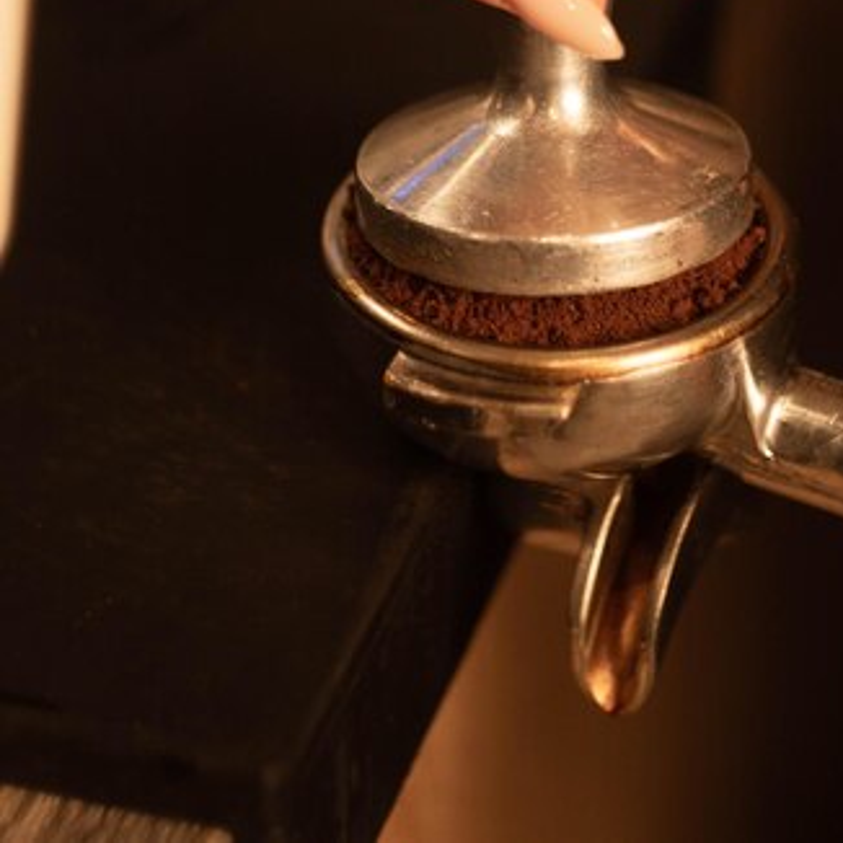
Prompt: What's the depth to the metal rim at [572, 360]?
Response: 42.1 centimetres.

Prompt: Find the distance between the metal rim at [572, 360] and the metal tamper at [546, 99].
Response: 4.3 centimetres.

Prompt: How long is the metal rim at [572, 360], as best you can tell?
Response: 6.5 centimetres.

